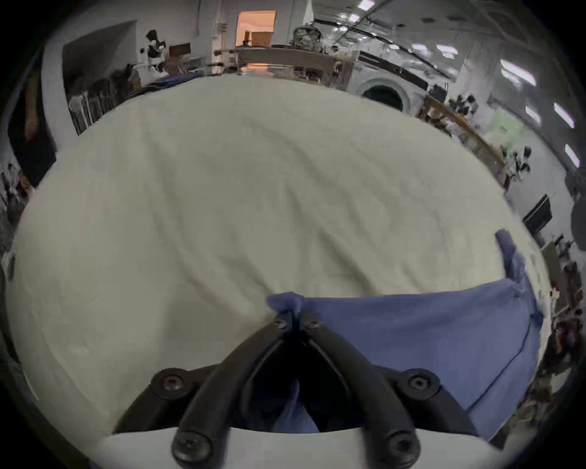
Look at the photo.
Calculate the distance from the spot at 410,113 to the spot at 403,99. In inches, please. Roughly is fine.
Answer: 5in.
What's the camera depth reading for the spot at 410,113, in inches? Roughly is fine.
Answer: 37in.
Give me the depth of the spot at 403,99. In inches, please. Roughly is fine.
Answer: 34in.
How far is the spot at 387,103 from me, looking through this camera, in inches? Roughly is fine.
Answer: 37in.
